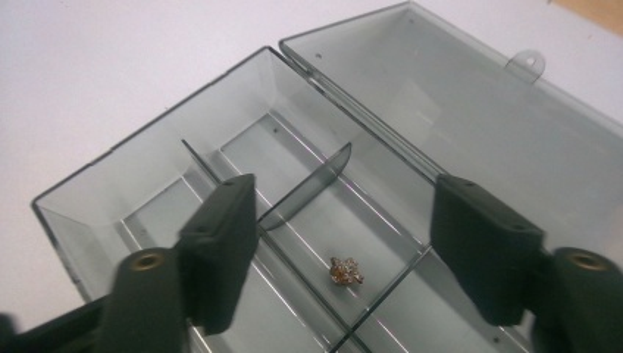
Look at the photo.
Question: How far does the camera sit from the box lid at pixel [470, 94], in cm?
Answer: about 19.8 cm

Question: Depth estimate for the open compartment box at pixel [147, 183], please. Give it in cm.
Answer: about 16.5 cm

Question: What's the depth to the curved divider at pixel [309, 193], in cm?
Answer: about 16.1 cm

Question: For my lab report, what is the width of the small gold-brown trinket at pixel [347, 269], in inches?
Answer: about 0.5 in

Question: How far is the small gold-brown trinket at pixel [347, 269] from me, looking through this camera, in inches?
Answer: about 5.9 in

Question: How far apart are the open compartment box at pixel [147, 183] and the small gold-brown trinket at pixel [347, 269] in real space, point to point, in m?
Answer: about 0.110 m

